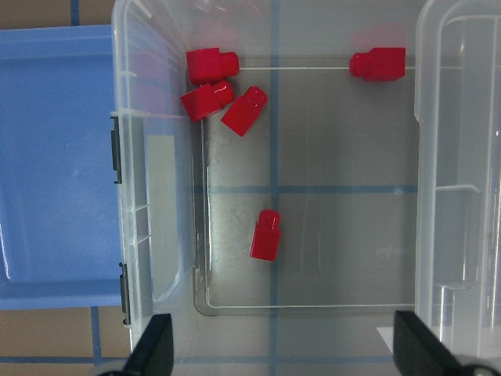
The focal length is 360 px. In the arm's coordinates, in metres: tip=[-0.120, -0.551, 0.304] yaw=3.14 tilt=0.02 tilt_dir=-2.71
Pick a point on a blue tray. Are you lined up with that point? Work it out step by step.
Blue tray: pixel (59, 236)
Where the gripper would land: (260, 209)
Error right in the image ≈ -0.257 m
Error up in the image ≈ -0.028 m
Image right, in the arm's axes = (cos(yaw), sin(yaw)) = (cos(3.14), sin(3.14)) = (-1.000, 0.002)
Image up, in the arm's axes = (-sin(yaw), cos(yaw)) = (-0.002, -1.000)
Move = error right · image right + error up · image up = -0.257 · (-1.000, 0.002) + (-0.028) · (-0.002, -1.000) = (0.257, 0.027) m
Target = tip + move = (-0.120, -0.551) + (0.257, 0.027) = (0.137, -0.524) m
Distance to move = √(0.257² + 0.027²) = 0.258 m
Lined up (within 0.02 m)? 0.258 ≥ 0.02, so no
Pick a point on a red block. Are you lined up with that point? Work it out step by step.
Red block: pixel (380, 64)
Where the gripper would land: (260, 209)
Error right in the image ≈ 0.138 m
Error up in the image ≈ 0.167 m
Image right, in the arm's axes = (cos(yaw), sin(yaw)) = (cos(3.14), sin(3.14)) = (-1.000, 0.002)
Image up, in the arm's axes = (-sin(yaw), cos(yaw)) = (-0.002, -1.000)
Move = error right · image right + error up · image up = 0.138 · (-1.000, 0.002) + 0.167 · (-0.002, -1.000) = (-0.138, -0.167) m
Target = tip + move = (-0.120, -0.551) + (-0.138, -0.167) = (-0.258, -0.718) m
Distance to move = √((-0.138)² + (-0.167)²) = 0.217 m
Lined up (within 0.02 m)? 0.217 ≥ 0.02, so no
